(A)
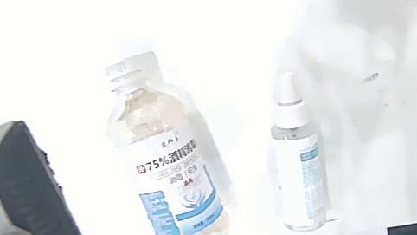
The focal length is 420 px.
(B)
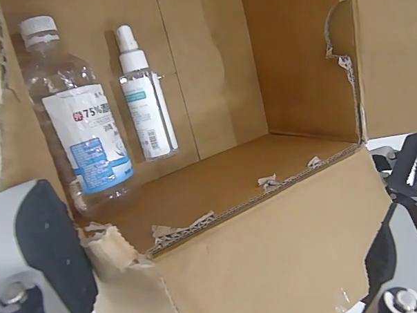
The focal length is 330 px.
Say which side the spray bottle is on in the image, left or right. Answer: left
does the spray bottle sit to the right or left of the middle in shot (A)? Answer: right
